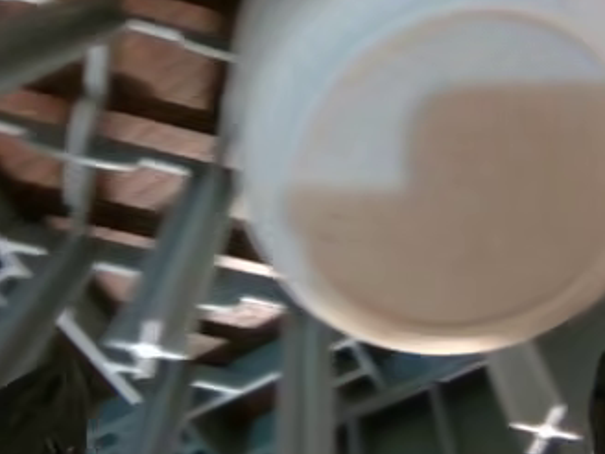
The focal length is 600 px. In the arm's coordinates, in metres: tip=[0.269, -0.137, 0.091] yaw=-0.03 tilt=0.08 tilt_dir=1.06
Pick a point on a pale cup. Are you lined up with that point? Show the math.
Pale cup: pixel (452, 117)
Spot straight below the gripper: (317, 188)
Gap right in the image: about 0.018 m
Gap up in the image: about 0.047 m
Image right, in the arm's axes = (cos(yaw), sin(yaw)) = (cos(-0.03), sin(-0.03)) = (1.000, -0.030)
Image up, in the arm's axes = (-sin(yaw), cos(yaw)) = (0.030, 1.000)
Move = gap right * image right + gap up * image up = 0.018 * (1.000, -0.030) + 0.047 * (0.030, 1.000) = (0.019, 0.046) m
Target = tip + move = (0.269, -0.137) + (0.019, 0.046) = (0.288, -0.091) m
Distance to move = sqrt(0.019^2 + 0.046^2) = 0.050 m
Lined up (within 0.02 m)? 0.050 >= 0.02, so no
